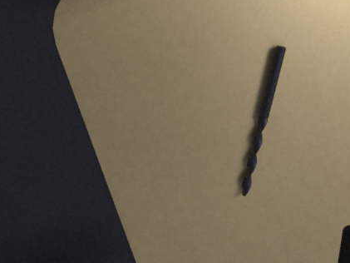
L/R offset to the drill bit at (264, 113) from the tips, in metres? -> Right 0.036 m
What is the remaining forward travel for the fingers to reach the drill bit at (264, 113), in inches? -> About 2.4 in
